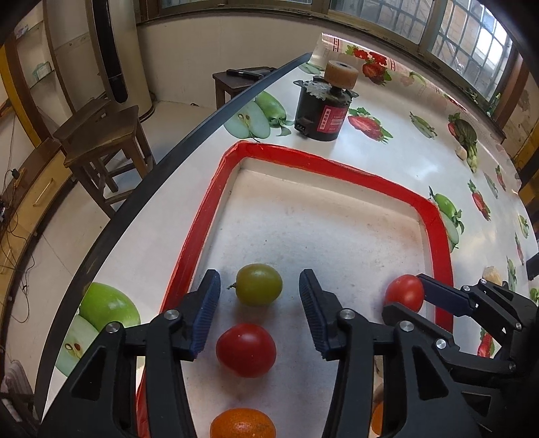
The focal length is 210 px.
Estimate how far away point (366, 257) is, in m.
0.147
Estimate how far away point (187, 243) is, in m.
0.111
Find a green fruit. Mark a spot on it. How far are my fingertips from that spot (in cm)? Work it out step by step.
Where the fingertips would meet: at (258, 275), depth ≈ 13.1 cm
Green fruit: at (259, 285), depth ≈ 11.0 cm
Forward = object depth - fingertip depth = 11.0 - 13.1 = -2.1 cm
Right of the fingertips ≈ 0.0 cm
Down from the fingertips ≈ 0.0 cm
Distance = √(forward² + right² + down²) = √((-2.1)² + 0.0² + 0.0²) = 2.1 cm
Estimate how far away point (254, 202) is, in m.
0.163
